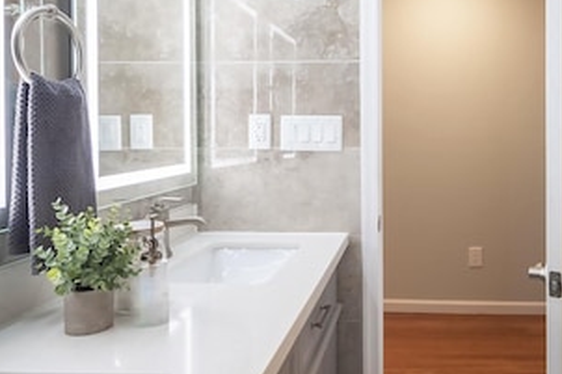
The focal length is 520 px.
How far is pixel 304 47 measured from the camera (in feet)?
6.00

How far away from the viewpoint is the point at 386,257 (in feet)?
11.3

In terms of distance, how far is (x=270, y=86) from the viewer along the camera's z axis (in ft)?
6.16

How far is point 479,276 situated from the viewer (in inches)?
130

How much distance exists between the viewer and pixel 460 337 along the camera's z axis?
3.03 meters

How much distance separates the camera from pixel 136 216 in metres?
1.65

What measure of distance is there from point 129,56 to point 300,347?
0.95 metres

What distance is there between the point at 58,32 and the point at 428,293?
2773 mm

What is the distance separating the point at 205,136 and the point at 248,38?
386 millimetres

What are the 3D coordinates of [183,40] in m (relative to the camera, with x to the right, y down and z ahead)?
(-0.31, -0.51, 1.85)

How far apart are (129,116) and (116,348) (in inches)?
32.2

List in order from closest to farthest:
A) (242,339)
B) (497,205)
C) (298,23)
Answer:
(242,339), (298,23), (497,205)

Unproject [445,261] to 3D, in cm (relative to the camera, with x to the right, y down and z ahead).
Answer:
(110, 50, 335)

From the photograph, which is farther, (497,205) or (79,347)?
(497,205)

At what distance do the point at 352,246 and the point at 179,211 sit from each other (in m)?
0.60

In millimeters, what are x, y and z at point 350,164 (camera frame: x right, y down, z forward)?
(255, -81, 1826)

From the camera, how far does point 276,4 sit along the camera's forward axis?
1841 millimetres

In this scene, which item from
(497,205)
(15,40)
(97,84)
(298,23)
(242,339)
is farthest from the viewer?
(497,205)

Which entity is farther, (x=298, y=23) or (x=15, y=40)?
(x=298, y=23)

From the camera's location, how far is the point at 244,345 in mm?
924

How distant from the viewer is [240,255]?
71.7 inches

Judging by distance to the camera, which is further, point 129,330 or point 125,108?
point 125,108

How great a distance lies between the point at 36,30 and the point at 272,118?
81 cm
